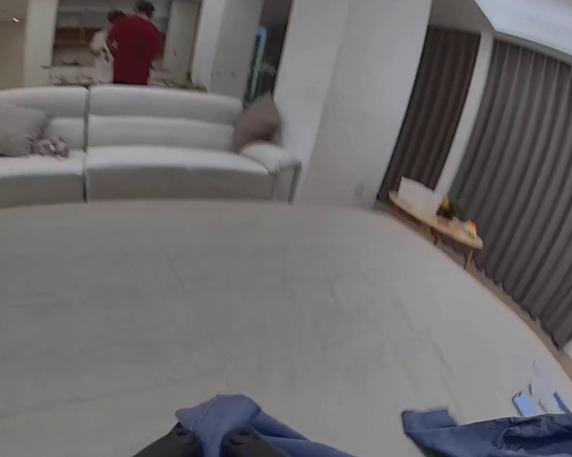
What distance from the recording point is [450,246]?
321.4 cm

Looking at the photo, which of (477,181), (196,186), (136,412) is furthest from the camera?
(477,181)

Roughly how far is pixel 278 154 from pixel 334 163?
1.320 feet

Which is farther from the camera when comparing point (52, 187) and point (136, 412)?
point (52, 187)

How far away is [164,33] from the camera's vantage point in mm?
4529

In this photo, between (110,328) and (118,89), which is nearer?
(110,328)

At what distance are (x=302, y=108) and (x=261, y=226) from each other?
4.717 feet

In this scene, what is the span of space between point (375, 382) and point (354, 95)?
1.917 m

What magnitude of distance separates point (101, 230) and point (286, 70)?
1.996 m

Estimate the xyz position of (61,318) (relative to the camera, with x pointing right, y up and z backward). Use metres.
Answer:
(-0.330, -0.125, -0.357)

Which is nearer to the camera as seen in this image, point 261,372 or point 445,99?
point 261,372

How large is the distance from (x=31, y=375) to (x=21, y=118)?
1877mm

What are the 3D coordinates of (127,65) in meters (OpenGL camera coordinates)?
(-1.401, 1.664, -2.485)

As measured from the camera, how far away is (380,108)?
7.026ft

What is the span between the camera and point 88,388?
280 millimetres

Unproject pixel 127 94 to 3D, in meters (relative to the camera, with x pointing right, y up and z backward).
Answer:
(-1.032, 0.990, -1.845)

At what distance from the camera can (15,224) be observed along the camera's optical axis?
20.83 inches

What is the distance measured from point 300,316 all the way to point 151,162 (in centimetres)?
139.3

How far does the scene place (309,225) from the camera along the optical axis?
0.981 metres

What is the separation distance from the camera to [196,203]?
2.958 ft

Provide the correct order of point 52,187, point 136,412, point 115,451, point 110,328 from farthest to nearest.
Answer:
point 52,187 > point 110,328 > point 136,412 > point 115,451

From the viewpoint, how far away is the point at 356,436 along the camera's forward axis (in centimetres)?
35.1

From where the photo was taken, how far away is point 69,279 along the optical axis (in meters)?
0.437
